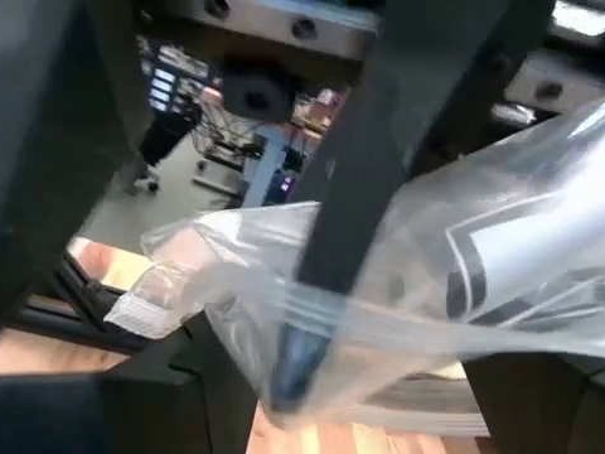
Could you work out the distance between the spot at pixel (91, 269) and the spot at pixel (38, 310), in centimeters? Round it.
12 centimeters
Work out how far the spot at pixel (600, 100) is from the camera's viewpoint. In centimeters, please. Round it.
9 centimeters
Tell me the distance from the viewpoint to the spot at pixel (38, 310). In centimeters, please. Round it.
40 centimeters
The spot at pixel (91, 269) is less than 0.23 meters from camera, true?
no
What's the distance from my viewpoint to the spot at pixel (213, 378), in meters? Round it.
0.06 meters
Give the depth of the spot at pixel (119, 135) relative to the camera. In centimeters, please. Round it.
9 centimeters
